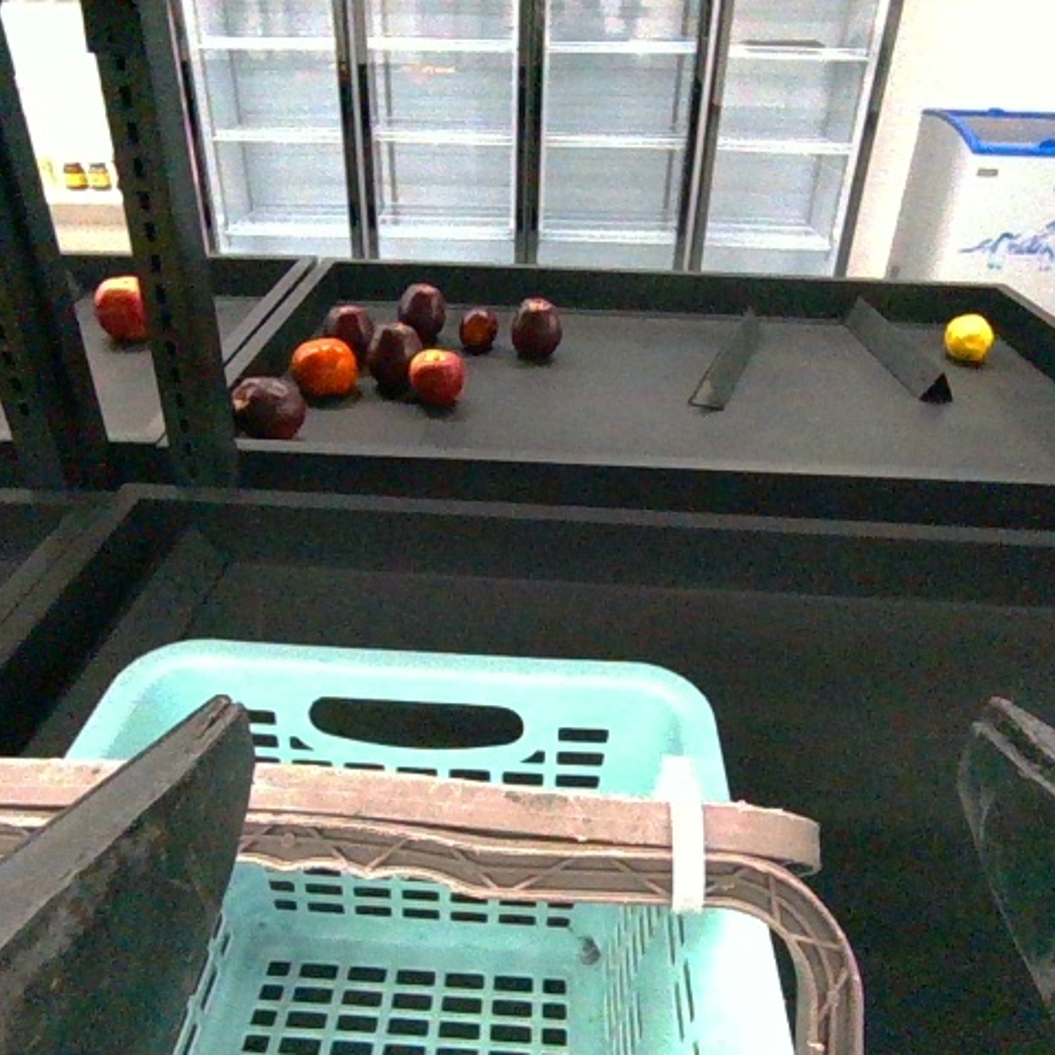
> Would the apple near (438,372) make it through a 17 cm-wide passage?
Yes
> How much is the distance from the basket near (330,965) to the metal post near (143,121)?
The segment joining the basket near (330,965) and the metal post near (143,121) has a length of 608 mm.
